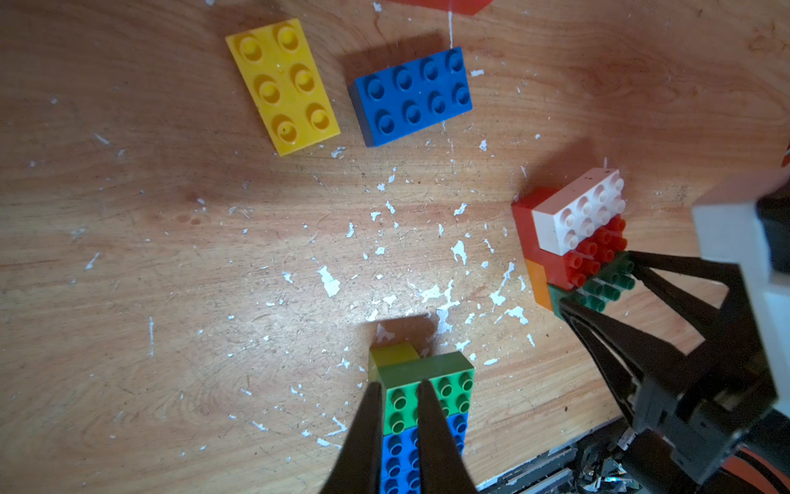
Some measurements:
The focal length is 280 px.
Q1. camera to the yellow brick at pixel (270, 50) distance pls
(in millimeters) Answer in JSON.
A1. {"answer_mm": 120}

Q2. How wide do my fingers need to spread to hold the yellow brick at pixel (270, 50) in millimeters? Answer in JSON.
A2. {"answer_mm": 31}

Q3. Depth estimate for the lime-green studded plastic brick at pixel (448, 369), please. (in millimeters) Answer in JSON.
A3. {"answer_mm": 184}

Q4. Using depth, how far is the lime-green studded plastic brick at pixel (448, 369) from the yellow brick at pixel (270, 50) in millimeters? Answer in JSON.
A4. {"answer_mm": 191}

